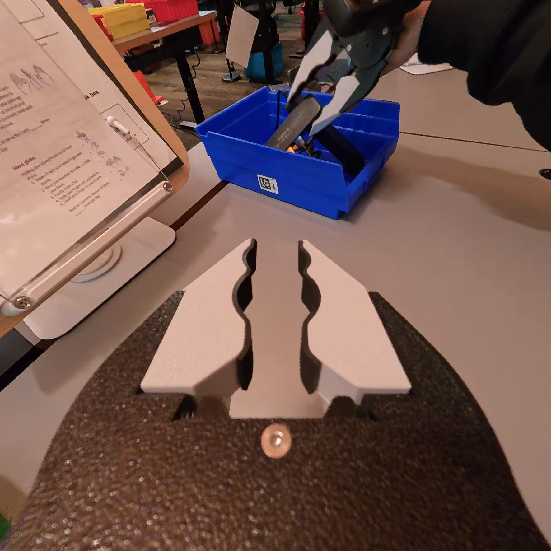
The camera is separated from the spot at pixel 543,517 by 0.19 m.
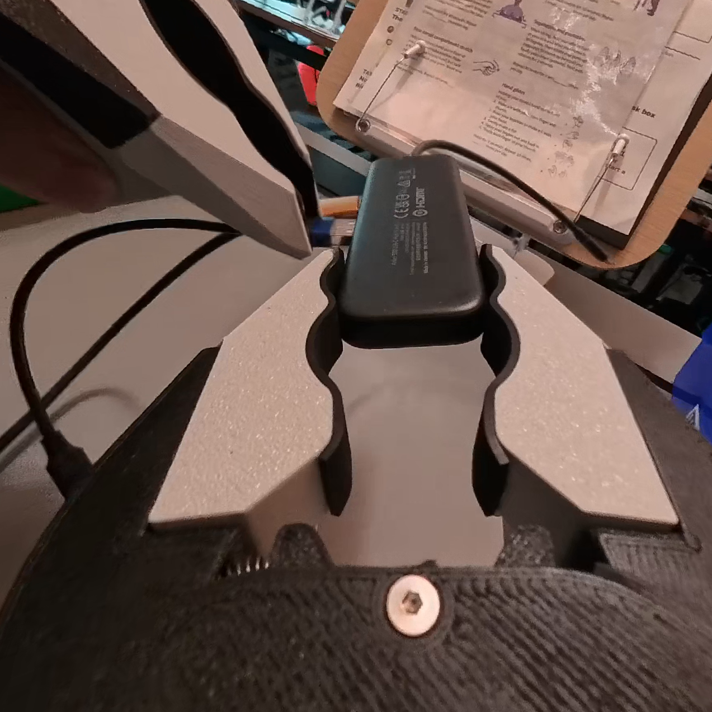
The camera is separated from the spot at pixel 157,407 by 0.09 m.
